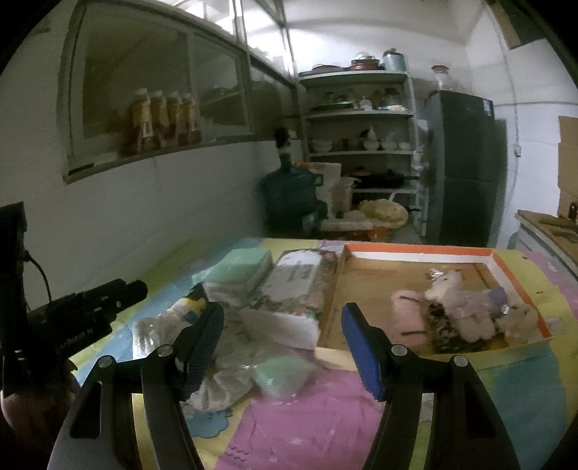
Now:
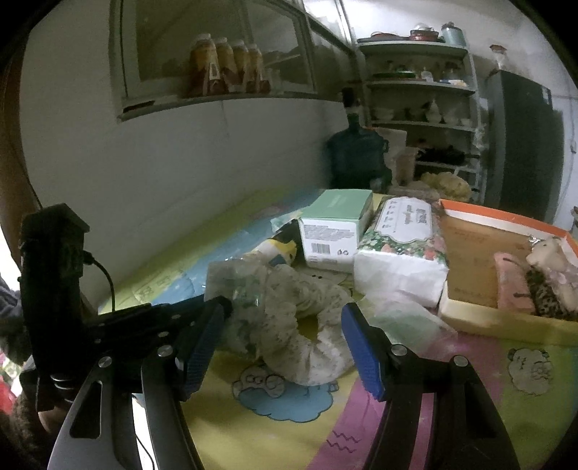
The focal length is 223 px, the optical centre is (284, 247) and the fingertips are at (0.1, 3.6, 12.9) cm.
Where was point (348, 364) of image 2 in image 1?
[234, 397]
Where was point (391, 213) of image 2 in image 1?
[279, 271]
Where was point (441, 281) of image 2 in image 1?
[312, 332]
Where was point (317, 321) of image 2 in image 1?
[215, 365]
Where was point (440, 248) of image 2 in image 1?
[313, 303]
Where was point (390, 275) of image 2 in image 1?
[268, 329]
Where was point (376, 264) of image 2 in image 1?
[256, 320]
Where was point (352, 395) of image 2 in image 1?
[243, 419]
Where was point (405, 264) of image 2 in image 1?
[277, 319]
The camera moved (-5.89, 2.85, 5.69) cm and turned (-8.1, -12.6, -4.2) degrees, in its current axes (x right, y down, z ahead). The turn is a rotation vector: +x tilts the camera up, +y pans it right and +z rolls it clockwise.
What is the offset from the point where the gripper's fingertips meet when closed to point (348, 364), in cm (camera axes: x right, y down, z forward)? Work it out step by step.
Same point in image 1: (234, 397)
Lens distortion: too large to triangulate
Depth ≈ 13.7 cm
Right of the camera ≈ 4.5 cm
Down from the camera ≈ 8.3 cm
Offset = (right, down, depth) − fingertips = (4.5, 8.3, 13.7) − (0.1, 3.6, 12.9) = (4.4, 4.7, 0.8) cm
Between the fingers? no
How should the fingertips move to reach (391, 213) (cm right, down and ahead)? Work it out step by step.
Same point in image 1: (279, 271)
Lens distortion: too large to triangulate
Depth ≈ 21.5 cm
Right of the camera ≈ 11.3 cm
Down from the camera ≈ -3.6 cm
Offset = (right, down, depth) − fingertips = (11.3, -3.6, 21.5) − (0.1, 3.6, 12.9) = (11.2, -7.2, 8.6) cm
Between the fingers? no
